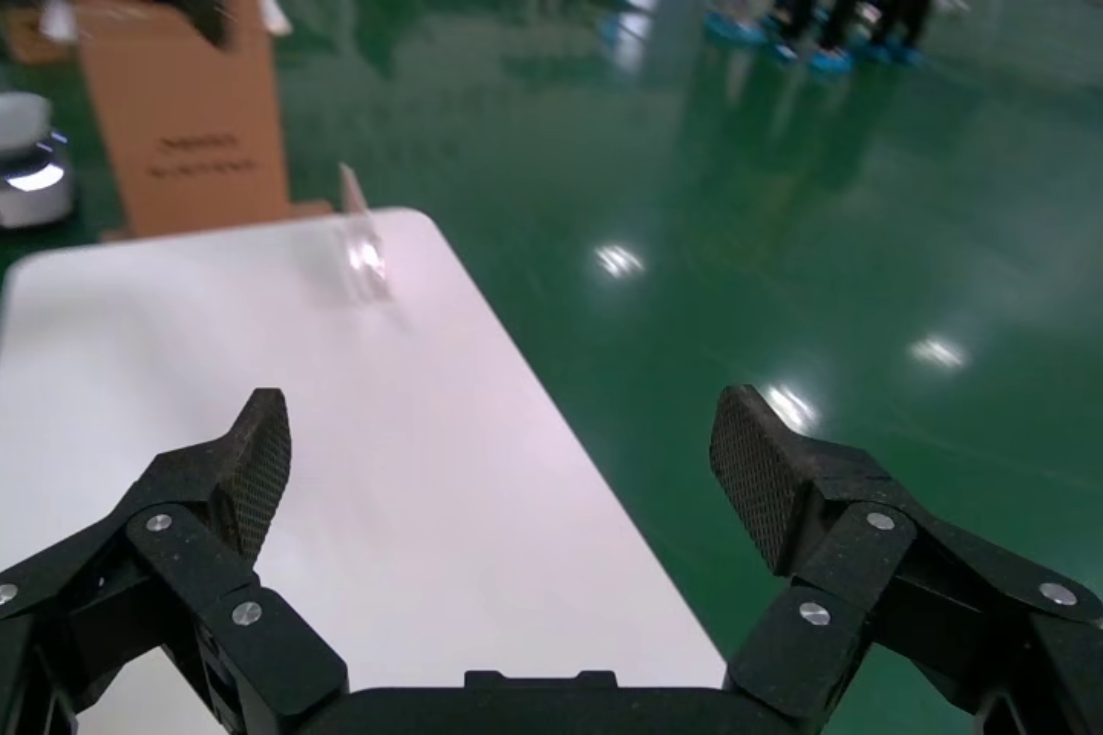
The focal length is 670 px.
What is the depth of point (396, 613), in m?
0.558
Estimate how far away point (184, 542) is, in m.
0.095
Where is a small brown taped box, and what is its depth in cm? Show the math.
Location: (180, 92)
Edge pixels: (103, 135), (275, 88)
Apparent span = sqrt((275 - 103)**2 + (135 - 88)**2) = 178 px
Real span ~ 28.1 cm
Distance from the camera = focal length * real span / apparent span = 670 * 28.1 / 178 = 105.8 cm
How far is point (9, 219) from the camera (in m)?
1.319
